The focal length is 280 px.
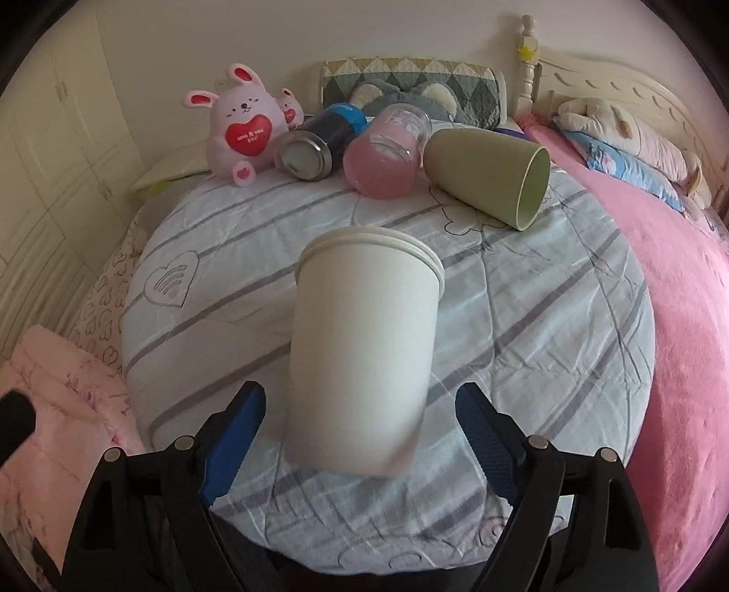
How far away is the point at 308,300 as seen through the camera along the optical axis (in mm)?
114

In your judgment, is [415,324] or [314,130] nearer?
[415,324]

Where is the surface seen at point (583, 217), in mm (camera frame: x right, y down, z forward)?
(243, -102, 220)

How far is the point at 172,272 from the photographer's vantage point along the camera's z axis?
0.691 feet

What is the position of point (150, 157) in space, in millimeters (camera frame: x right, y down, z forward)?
(-1435, -1058, 1307)

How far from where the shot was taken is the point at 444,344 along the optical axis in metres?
0.154

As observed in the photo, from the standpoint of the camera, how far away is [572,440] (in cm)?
10.9

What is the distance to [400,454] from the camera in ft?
0.322

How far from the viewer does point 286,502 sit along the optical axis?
11.2 cm

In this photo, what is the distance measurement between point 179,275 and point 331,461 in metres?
0.206

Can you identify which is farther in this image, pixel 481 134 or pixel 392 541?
pixel 481 134

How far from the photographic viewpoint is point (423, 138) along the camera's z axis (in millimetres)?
236

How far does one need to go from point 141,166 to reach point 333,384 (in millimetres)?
2211

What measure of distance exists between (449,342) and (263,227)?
18.2 centimetres

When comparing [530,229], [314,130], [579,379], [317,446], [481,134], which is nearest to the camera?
[317,446]

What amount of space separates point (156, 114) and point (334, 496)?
2.009 metres

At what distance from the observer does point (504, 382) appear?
0.136 metres

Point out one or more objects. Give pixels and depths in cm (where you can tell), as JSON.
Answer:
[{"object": "steel-bottomed can", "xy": [315, 145], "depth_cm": 23.8}, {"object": "striped quilt", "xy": [523, 328], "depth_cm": 15.3}, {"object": "pink jar", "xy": [387, 154], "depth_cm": 21.0}, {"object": "green cup", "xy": [492, 173], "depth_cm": 17.7}, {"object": "white paper cup", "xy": [364, 355], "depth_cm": 10.0}, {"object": "pink bedspread", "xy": [684, 318]}]
